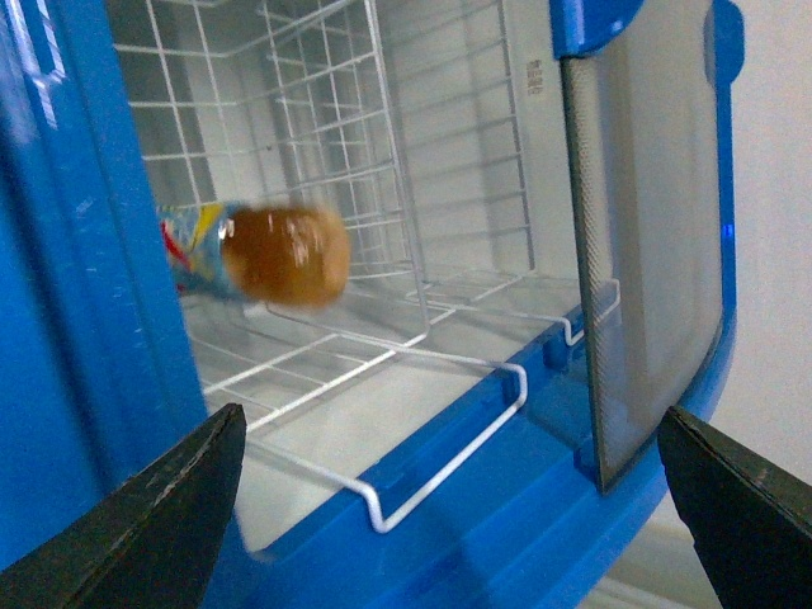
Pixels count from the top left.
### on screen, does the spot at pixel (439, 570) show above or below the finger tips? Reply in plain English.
In the shot, the spot at pixel (439, 570) is below the finger tips.

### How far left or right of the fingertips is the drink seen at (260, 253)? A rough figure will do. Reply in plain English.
Measured sideways from the fingers, the position of the drink seen at (260, 253) is 10 cm to the left.

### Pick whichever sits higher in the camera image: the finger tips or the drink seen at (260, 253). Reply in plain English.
In the camera image, the drink seen at (260, 253) appears higher than the finger tips.

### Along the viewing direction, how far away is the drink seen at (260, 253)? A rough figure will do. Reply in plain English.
The depth of the drink seen at (260, 253) is 30 cm.

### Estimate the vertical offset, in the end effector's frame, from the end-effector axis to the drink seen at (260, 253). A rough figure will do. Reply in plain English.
The up/down move of the end effector in its own frame that lines it up with the drink seen at (260, 253) is 5 cm down.

